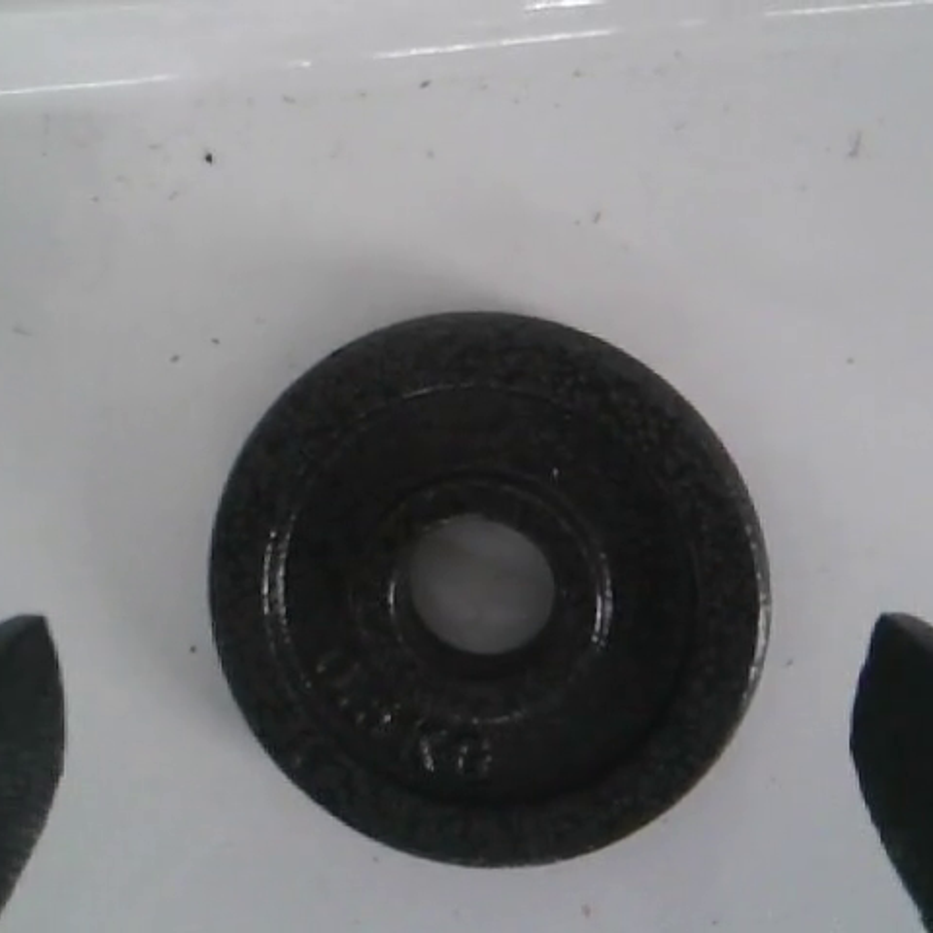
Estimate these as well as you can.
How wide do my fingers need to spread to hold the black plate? 9.2 cm
